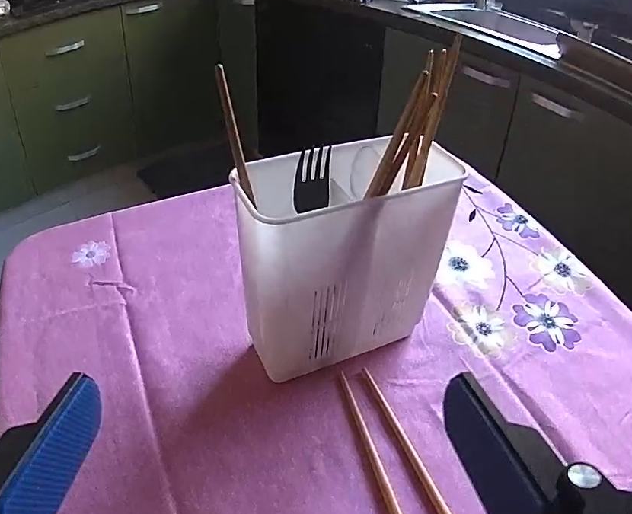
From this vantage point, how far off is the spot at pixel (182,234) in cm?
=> around 47.5 cm
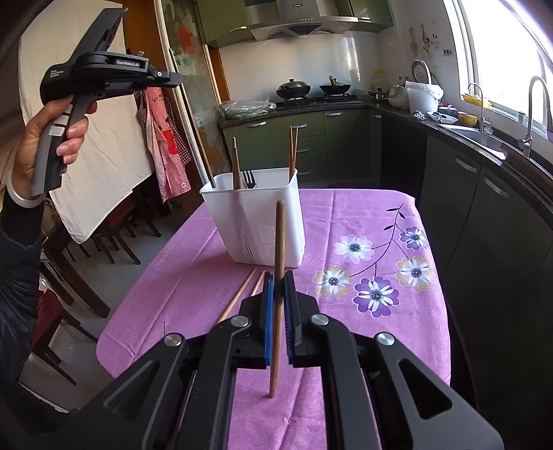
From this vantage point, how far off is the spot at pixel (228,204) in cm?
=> around 30.3 cm
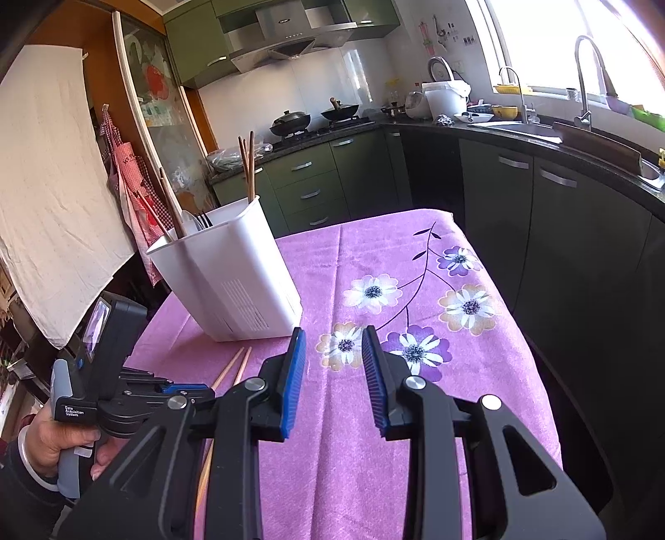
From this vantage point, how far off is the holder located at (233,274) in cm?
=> around 24.1 cm
